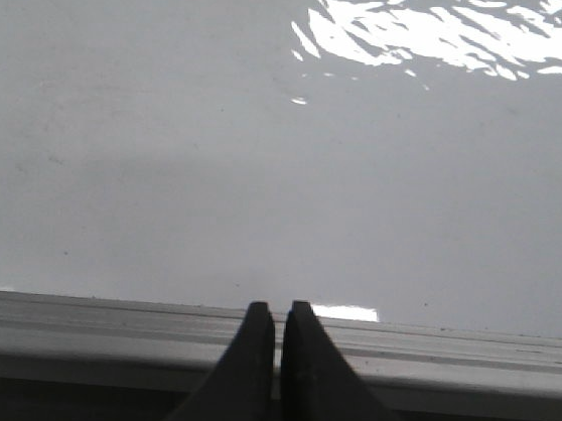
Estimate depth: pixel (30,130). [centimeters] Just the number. 17.8
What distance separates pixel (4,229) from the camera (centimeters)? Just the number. 17.4
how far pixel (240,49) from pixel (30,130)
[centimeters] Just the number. 8.0
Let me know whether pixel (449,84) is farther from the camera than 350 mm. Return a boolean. false
